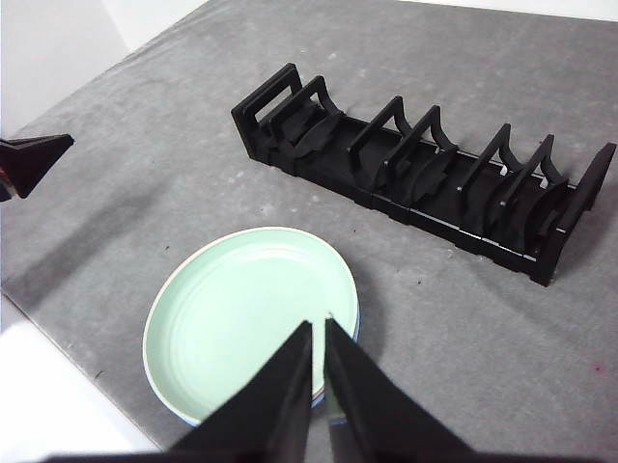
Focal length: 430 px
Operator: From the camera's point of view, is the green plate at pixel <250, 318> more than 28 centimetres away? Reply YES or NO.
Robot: YES.
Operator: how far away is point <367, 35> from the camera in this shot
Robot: Approximately 75.6 centimetres.
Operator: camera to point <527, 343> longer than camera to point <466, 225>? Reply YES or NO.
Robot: NO.
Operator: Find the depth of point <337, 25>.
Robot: Approximately 80.3 centimetres.
